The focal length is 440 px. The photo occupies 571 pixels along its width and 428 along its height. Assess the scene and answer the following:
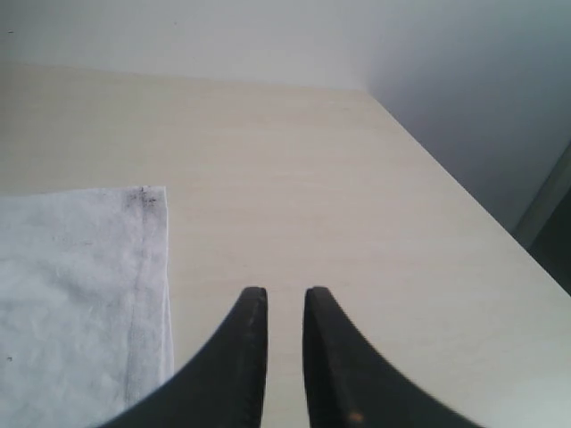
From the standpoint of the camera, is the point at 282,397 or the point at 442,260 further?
the point at 442,260

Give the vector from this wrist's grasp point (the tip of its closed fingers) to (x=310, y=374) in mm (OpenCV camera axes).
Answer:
(7, 9, -18)

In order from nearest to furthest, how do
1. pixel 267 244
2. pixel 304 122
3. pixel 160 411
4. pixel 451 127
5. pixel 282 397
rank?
pixel 160 411 → pixel 282 397 → pixel 267 244 → pixel 304 122 → pixel 451 127

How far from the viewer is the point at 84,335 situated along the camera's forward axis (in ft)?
0.969

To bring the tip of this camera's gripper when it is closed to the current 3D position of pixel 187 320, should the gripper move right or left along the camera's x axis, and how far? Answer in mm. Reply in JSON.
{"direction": "left", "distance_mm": 70}

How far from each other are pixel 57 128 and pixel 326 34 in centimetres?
39.7

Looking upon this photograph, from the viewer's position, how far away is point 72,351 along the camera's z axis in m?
0.285

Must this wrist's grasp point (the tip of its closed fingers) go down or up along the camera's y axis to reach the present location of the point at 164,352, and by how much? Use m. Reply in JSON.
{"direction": "down", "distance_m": 0.073}

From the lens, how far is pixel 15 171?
1.364 ft

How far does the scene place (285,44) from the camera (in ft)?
2.173

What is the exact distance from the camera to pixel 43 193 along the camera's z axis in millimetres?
399

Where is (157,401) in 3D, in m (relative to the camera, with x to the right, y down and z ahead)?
(-0.019, 0.031, 0.067)

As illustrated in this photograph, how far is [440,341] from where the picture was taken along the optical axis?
1.154ft

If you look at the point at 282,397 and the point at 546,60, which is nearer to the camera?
the point at 282,397

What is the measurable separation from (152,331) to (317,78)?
20.23 inches

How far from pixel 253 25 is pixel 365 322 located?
45.9cm

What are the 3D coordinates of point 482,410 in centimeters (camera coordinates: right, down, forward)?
(13.8, 15.0, 31.0)

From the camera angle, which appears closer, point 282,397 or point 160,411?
point 160,411

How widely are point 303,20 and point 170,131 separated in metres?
0.268

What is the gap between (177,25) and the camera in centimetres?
61.1

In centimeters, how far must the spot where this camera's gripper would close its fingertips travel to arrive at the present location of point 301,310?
23.7

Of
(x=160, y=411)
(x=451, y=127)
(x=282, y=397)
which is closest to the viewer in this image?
(x=160, y=411)

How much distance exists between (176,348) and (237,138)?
0.305 metres

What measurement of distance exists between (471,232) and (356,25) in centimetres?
36.1

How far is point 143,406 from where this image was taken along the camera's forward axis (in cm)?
6.6

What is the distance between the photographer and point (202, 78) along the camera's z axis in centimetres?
66.9

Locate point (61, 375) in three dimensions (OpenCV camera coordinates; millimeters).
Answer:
(-136, 110, 271)
